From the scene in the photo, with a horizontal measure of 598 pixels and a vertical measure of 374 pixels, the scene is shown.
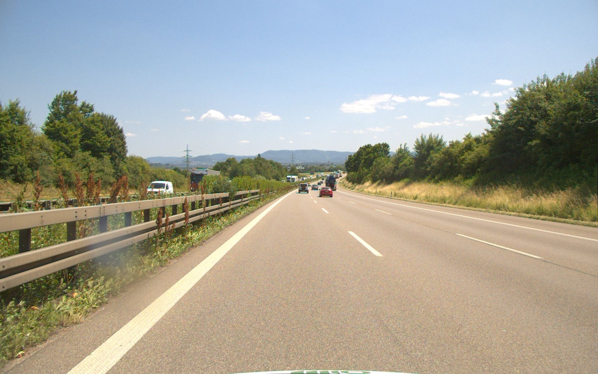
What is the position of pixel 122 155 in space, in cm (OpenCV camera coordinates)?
(-2738, -402, 7589)

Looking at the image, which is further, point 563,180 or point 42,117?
point 42,117

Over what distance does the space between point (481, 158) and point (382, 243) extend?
127ft

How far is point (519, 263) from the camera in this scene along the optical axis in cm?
1050

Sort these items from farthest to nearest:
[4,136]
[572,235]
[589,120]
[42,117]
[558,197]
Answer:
1. [42,117]
2. [4,136]
3. [589,120]
4. [558,197]
5. [572,235]

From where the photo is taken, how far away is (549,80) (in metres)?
45.5

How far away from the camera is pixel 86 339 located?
16.4ft

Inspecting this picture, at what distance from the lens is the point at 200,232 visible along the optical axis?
14.1 m

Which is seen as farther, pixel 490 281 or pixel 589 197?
pixel 589 197

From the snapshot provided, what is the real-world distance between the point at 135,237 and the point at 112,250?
136cm

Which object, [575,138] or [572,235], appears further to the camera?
[575,138]

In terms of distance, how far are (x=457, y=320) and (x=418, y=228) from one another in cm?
1365

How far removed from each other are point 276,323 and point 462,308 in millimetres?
2511

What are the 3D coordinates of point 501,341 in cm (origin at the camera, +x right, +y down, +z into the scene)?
(202, 153, 513)

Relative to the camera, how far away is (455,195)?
51298 millimetres

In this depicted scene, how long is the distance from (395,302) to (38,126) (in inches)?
2261

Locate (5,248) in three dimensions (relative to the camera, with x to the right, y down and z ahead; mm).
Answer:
(-4039, 828, 6799)

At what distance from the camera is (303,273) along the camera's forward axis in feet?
29.2

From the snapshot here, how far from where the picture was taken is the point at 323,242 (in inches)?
542

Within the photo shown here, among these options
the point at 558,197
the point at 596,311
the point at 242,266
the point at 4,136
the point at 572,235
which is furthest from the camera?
the point at 4,136

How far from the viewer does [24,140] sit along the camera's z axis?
168ft

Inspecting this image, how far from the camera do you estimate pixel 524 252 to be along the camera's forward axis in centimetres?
1239

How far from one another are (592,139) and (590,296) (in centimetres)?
3281
